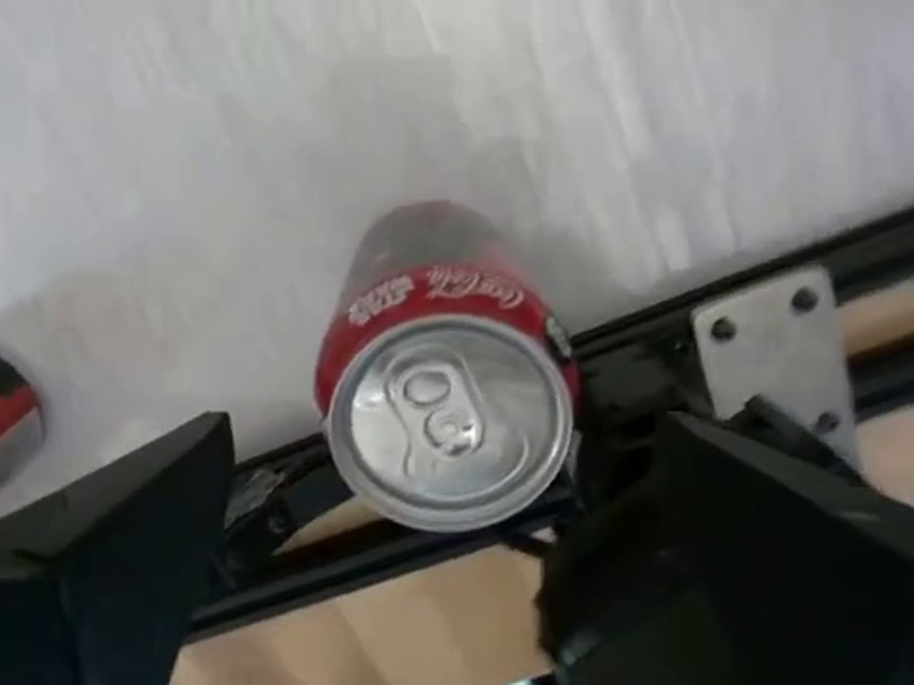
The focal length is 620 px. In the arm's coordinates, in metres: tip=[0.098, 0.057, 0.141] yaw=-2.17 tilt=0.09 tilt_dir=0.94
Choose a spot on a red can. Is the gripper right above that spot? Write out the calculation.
Red can: pixel (448, 396)
Spot straight below the gripper: (452, 381)
Offset right in the image ≈ -0.001 m
Offset up in the image ≈ -0.003 m
Image right, in the arm's axes = (cos(yaw), sin(yaw)) = (cos(-2.17), sin(-2.17)) = (-0.564, -0.826)
Image up, in the arm's axes = (-sin(yaw), cos(yaw)) = (0.826, -0.564)
Move = offset right * image right + offset up * image up = -0.001 * (-0.564, -0.826) + (-0.003) * (0.826, -0.564) = (-0.002, 0.003) m
Target = tip + move = (0.098, 0.057) + (-0.002, 0.003) = (0.096, 0.060) m
Length of the move = sqrt((-0.002)^2 + 0.003^2) = 0.004 m
Lined up (within 0.02 m)? 0.004 < 0.02, so yes
